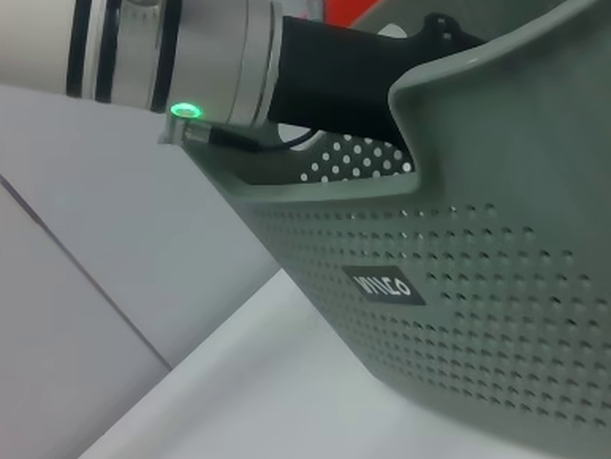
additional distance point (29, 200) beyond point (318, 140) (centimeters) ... 21.2
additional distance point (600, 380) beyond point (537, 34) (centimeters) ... 9.5
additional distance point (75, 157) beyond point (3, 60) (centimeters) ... 41.9
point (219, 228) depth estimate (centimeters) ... 85.5
